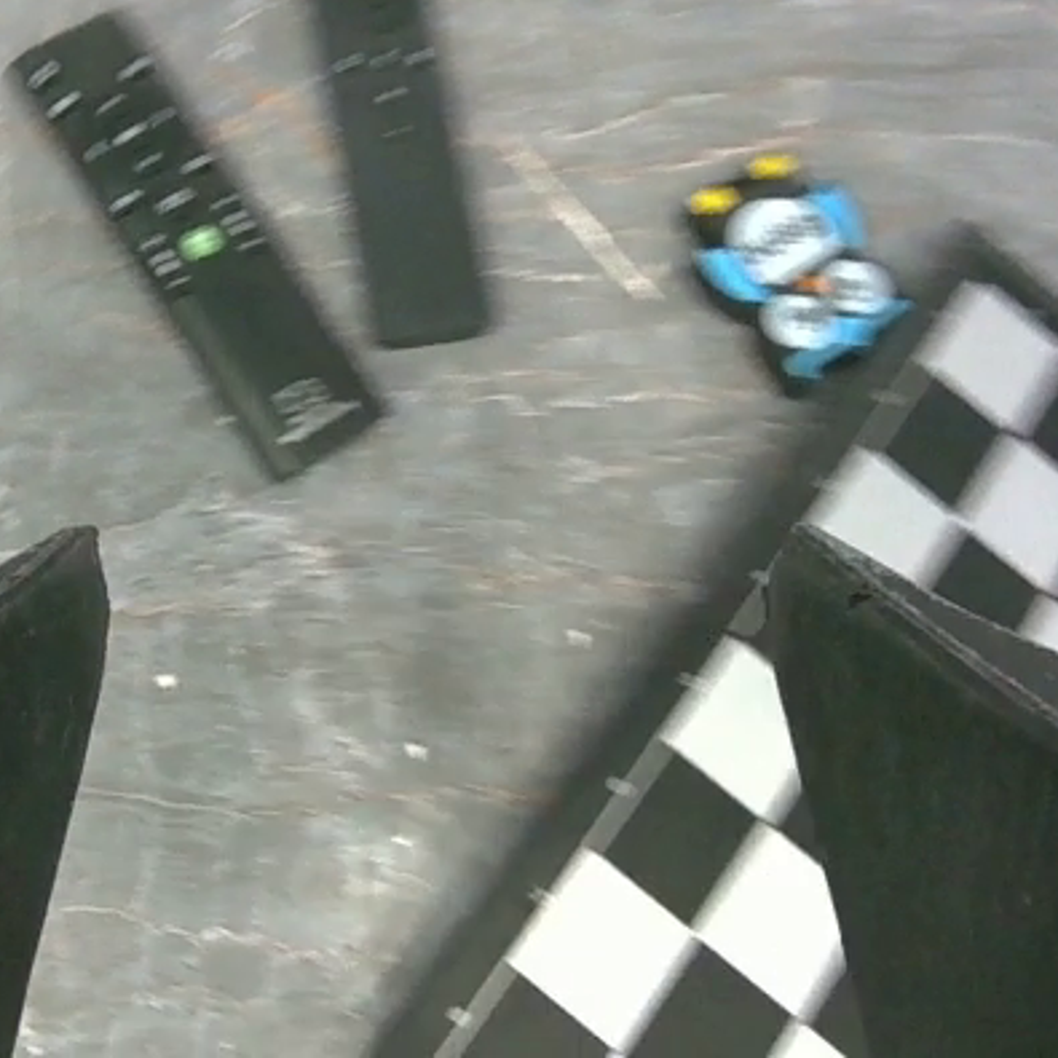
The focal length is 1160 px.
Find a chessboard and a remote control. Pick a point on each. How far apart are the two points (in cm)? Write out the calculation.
Chessboard: pixel (1003, 462), depth ~ 35.1 cm
Remote control: pixel (301, 400), depth ~ 33.1 cm
Offset across the image ~ 21.2 cm
Depth offset = 35.1 - 33.1 = 2.0 cm
Total distance = sqrt(offset across the image**2 + depth offset**2) = sqrt(21.2**2 + 2.0**2) = 21.3 cm
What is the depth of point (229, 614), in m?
0.326
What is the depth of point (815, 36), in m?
0.404
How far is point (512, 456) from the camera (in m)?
0.349
